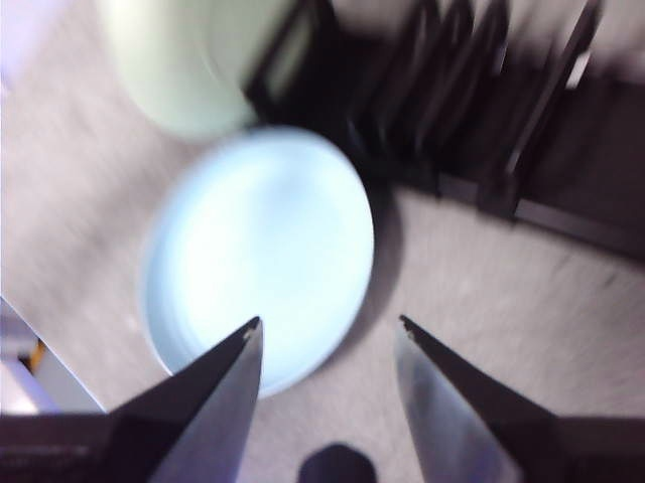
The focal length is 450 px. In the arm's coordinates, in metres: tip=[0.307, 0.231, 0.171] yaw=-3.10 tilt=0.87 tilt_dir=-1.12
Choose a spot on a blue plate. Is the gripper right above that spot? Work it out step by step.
Blue plate: at (262, 252)
Where the gripper would land: (441, 383)
Error right in the picture ≈ -0.130 m
Error up in the picture ≈ 0.101 m
Picture right, in the arm's axes = (cos(yaw), sin(yaw)) = (cos(-3.10), sin(-3.10)) = (-0.999, -0.042)
Picture up, in the arm's axes = (-sin(yaw), cos(yaw)) = (0.042, -0.999)
Move = error right · picture right + error up · picture up = -0.130 · (-0.999, -0.042) + 0.101 · (0.042, -0.999) = (0.134, -0.095) m
Target = tip + move = (0.307, 0.231) + (0.134, -0.095) = (0.441, 0.136) m
Distance to move = √(0.134² + (-0.095)²) = 0.164 m
Lined up (within 0.02 m)? 0.164 ≥ 0.02, so no
